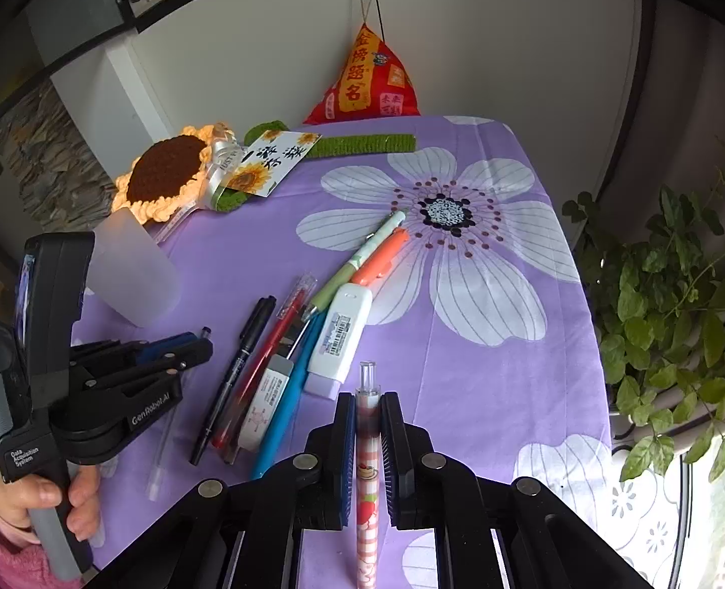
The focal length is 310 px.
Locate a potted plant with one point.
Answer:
(680,305)

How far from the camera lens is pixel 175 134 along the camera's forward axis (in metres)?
0.606

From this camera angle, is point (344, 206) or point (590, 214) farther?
point (590, 214)

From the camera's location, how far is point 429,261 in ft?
0.776

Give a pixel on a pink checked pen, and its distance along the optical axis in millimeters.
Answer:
[367,486], 109 millimeters

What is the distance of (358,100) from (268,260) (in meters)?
0.324

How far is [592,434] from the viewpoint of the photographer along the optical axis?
0.461ft

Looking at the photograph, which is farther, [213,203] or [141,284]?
[213,203]

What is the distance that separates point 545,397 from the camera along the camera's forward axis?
0.163m

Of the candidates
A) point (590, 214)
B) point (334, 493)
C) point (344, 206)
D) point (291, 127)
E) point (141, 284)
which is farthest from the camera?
point (291, 127)

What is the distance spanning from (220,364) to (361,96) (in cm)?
42.6

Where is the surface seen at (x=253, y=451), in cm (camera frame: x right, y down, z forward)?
(-7.0, 9.9, 17.1)

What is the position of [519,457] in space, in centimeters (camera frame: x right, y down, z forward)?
(9.2, 9.3, 14.5)

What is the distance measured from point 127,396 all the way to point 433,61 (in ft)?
2.152

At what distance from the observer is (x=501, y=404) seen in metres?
0.166

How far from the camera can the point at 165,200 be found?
0.311 metres

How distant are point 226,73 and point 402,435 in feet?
2.361

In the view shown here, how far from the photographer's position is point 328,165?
1.105ft

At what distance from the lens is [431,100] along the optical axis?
0.531m
